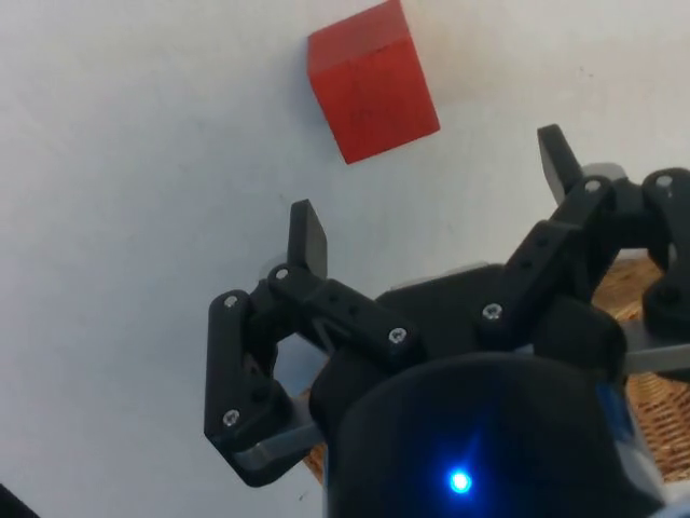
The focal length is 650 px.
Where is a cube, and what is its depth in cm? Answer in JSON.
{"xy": [368, 81], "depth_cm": 29.1}
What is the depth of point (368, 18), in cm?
31.0
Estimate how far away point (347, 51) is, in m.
0.293
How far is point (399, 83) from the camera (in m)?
0.292
